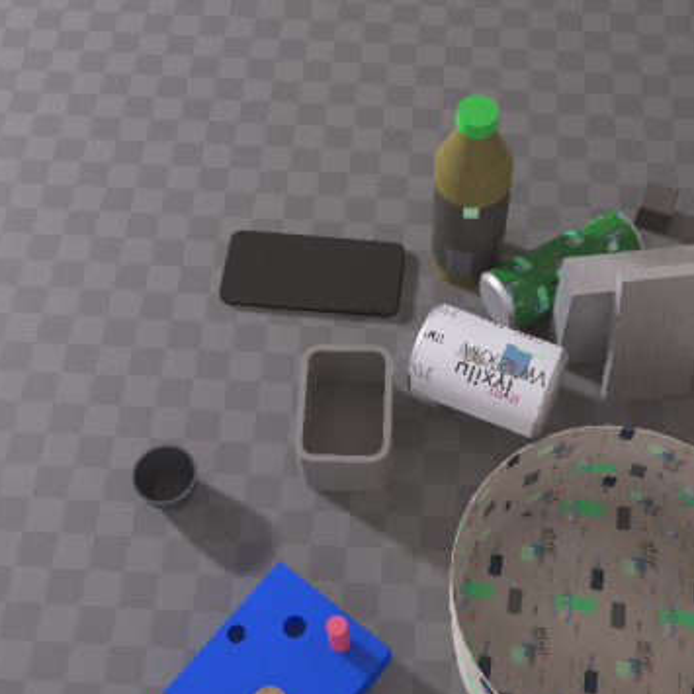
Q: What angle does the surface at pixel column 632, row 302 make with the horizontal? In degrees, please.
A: 75
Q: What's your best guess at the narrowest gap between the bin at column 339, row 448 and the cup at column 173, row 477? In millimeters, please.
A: 75
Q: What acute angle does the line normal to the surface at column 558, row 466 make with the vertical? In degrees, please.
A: 87
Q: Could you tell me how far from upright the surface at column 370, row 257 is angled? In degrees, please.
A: 90
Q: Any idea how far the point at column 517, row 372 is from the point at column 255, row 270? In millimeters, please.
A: 259
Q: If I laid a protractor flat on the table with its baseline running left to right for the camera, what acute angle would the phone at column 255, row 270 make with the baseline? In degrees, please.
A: 7
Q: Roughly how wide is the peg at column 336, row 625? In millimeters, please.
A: 14
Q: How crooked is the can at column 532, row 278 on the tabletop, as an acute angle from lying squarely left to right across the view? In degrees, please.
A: 28
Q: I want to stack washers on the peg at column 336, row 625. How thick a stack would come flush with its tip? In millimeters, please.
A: 42
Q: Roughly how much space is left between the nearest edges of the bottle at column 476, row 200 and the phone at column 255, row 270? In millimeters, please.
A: 23
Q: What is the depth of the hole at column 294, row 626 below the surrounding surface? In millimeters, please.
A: 18
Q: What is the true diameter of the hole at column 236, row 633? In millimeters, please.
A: 13
